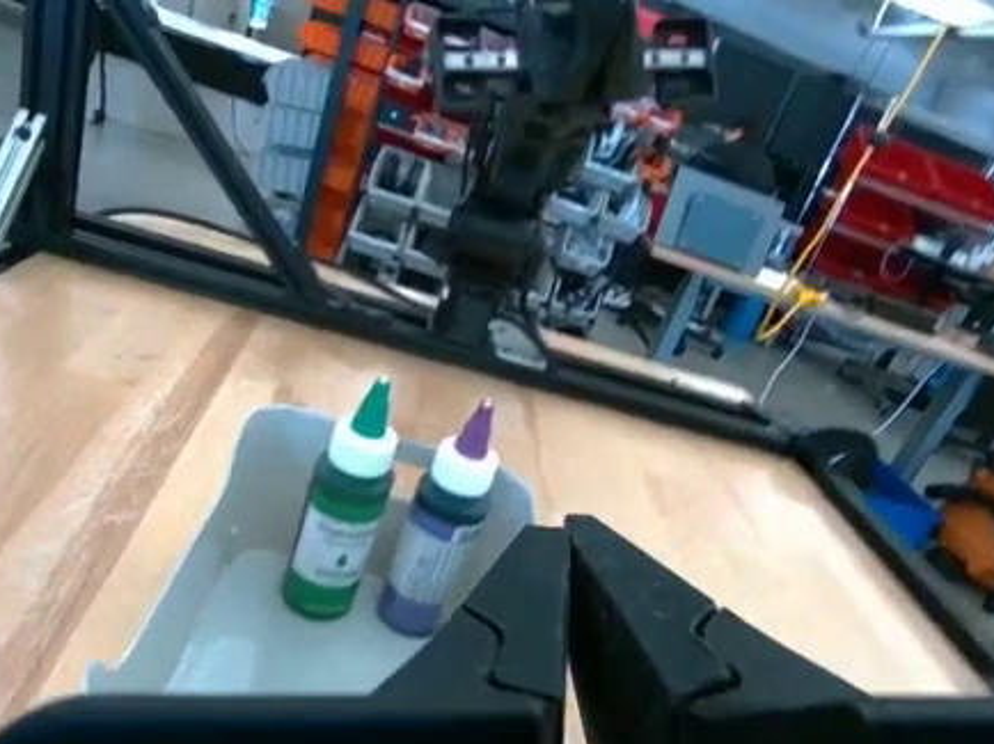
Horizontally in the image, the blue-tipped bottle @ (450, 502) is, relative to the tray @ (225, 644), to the right.
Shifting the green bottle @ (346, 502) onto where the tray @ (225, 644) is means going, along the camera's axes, 5.2 cm to the left, 6.1 cm down and 0.1 cm back.
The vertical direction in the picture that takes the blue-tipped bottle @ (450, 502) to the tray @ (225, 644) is down.
